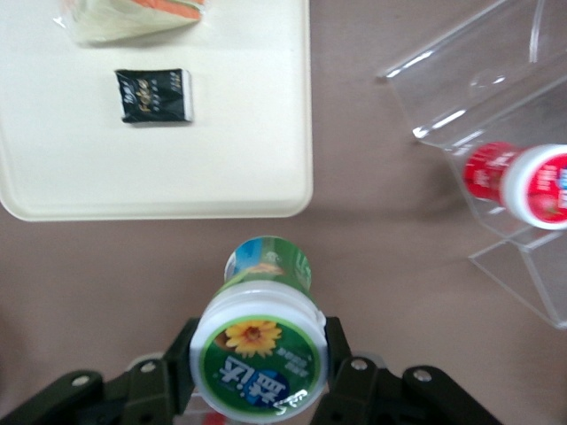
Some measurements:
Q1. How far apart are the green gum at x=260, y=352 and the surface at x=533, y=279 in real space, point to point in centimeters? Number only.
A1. 39.7

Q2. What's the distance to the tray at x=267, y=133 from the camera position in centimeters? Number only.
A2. 38.3

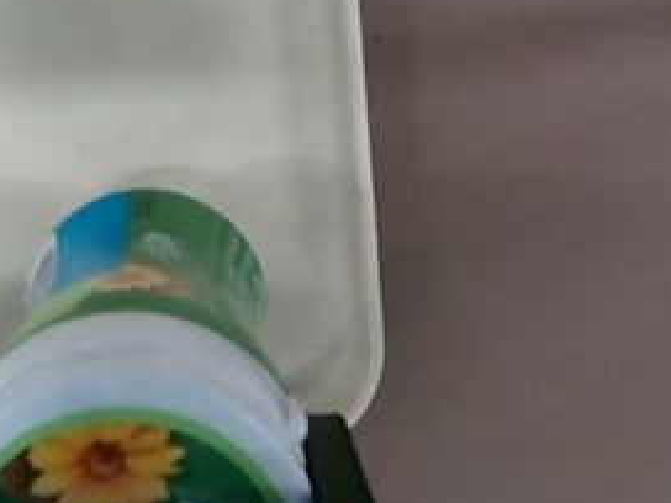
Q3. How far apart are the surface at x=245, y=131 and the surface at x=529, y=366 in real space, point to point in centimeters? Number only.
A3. 9.9

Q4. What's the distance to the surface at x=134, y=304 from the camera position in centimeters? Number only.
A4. 14.7

